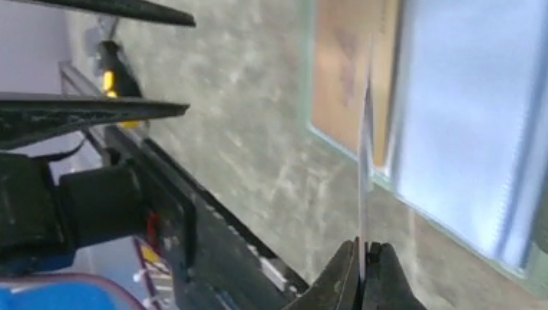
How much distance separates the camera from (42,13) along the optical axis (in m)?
0.762

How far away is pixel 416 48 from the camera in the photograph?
21.8 centimetres

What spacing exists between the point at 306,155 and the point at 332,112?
4.3 centimetres

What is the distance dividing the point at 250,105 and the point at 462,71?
0.610 feet

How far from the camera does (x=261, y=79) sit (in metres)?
0.351

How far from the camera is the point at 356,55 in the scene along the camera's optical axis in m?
0.257

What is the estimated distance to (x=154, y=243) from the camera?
557mm

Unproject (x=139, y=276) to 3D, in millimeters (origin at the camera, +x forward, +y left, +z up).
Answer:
(634, 126, -118)

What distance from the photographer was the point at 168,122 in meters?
0.505

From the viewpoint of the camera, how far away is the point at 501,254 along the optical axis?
0.642 feet

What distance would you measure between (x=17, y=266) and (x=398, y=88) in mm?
360

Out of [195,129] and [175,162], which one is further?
[175,162]

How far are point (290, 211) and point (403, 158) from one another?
12.3 cm

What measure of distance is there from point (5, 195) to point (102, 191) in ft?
0.234

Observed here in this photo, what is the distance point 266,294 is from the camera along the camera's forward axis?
1.315 feet

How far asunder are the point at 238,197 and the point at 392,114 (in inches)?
7.40

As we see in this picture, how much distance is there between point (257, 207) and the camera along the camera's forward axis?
38.5 cm

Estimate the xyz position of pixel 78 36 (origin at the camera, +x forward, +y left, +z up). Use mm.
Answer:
(706, 200, 124)

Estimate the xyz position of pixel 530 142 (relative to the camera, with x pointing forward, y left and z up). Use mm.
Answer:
(180, -78, 4)
